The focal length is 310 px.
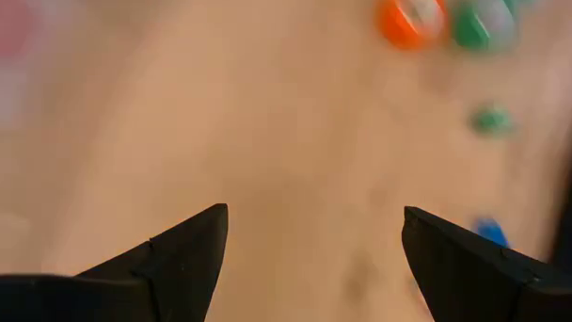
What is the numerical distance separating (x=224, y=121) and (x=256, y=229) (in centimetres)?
9.6

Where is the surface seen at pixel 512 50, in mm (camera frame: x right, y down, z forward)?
(263, -129, 354)

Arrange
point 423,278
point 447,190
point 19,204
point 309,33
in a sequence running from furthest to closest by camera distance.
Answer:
point 447,190, point 309,33, point 19,204, point 423,278

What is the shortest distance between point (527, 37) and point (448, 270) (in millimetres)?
411

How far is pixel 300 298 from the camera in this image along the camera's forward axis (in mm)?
272

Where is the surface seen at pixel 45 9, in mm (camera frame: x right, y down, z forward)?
(-180, -113, 227)

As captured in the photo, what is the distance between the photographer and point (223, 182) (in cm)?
25.8

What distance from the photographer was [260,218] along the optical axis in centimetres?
26.5

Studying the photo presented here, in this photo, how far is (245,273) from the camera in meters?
0.260

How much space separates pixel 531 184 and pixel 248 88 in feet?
1.124

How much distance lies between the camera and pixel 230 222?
0.846 feet

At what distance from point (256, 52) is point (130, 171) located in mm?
146

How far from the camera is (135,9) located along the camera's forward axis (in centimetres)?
24.4

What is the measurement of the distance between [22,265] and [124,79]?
156mm

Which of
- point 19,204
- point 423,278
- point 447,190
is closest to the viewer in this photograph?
point 423,278

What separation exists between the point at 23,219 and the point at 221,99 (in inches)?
6.75

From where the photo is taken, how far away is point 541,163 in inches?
14.14

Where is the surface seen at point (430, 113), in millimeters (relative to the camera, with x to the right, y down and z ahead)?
(151, -50, 318)

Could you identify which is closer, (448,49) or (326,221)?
(326,221)

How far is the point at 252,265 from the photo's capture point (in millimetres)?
262

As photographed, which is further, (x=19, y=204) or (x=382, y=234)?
(x=382, y=234)

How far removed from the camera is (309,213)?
0.278m

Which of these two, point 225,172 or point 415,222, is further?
point 225,172
